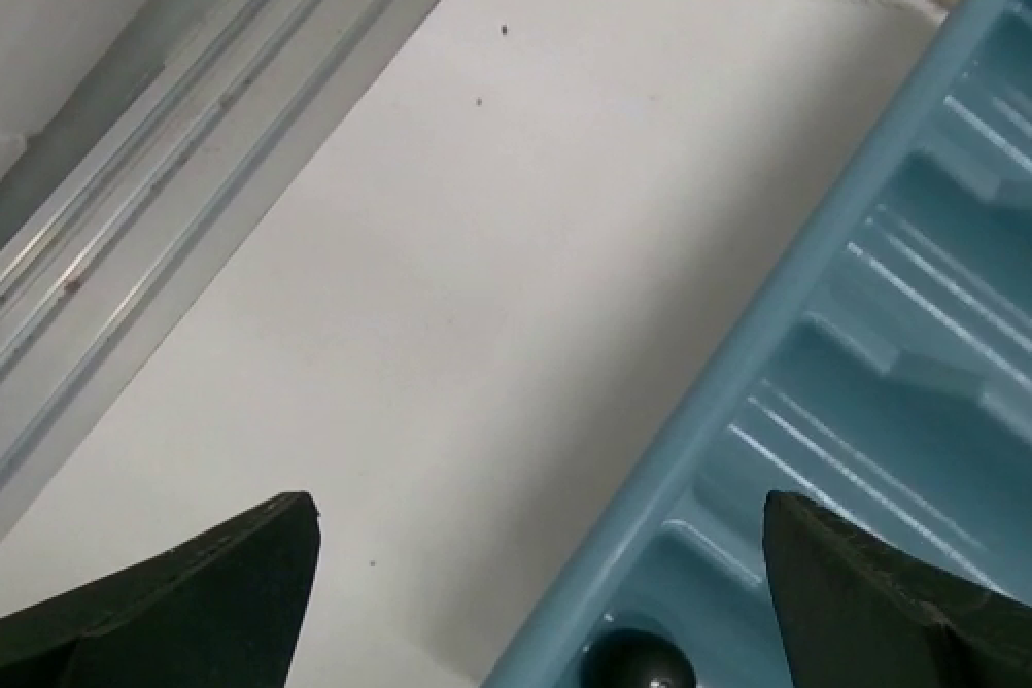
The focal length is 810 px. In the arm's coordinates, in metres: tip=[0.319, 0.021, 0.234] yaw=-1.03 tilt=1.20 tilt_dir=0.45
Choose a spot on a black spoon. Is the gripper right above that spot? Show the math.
Black spoon: at (639, 682)
Going straight down, the gripper lands at: (447, 602)
Error right in the image: about 0.079 m
Error up in the image: about -0.035 m
Image right, in the arm's axes = (cos(yaw), sin(yaw)) = (cos(-1.03), sin(-1.03)) = (0.515, -0.857)
Image up, in the arm's axes = (-sin(yaw), cos(yaw)) = (0.857, 0.515)
Move = error right * image right + error up * image up = 0.079 * (0.515, -0.857) + (-0.035) * (0.857, 0.515) = (0.011, -0.086) m
New position = tip + move = (0.319, 0.021) + (0.011, -0.086) = (0.330, -0.065) m
Length of the move = sqrt(0.011^2 + (-0.086)^2) = 0.087 m
Lined up (within 0.02 m)? 0.087 >= 0.02, so no
